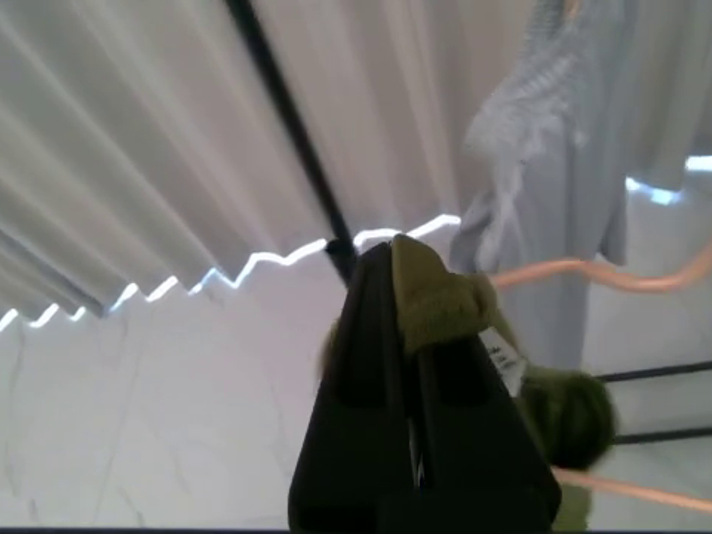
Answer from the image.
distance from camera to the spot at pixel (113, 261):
1.60 m.
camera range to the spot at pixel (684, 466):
1.00 m.
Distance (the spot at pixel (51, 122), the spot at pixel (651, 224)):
1.61 m.
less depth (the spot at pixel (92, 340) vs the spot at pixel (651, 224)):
The spot at pixel (651, 224).
